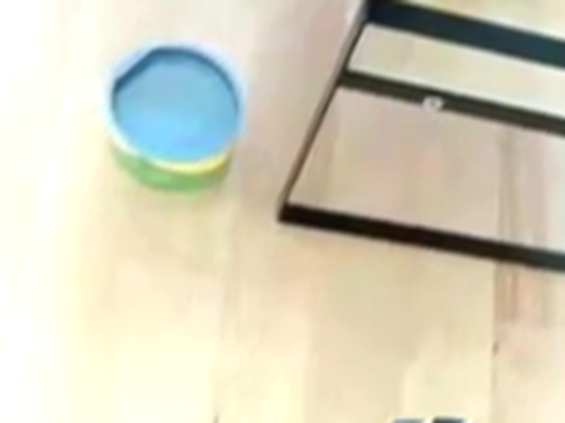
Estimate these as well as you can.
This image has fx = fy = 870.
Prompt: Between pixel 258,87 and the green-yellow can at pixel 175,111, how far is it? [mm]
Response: 64

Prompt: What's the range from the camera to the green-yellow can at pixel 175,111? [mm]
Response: 433

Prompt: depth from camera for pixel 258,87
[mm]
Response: 480

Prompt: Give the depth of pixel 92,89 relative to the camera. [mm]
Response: 462

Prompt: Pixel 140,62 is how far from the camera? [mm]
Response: 434

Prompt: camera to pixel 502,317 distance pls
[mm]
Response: 455

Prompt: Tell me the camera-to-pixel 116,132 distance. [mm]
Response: 420

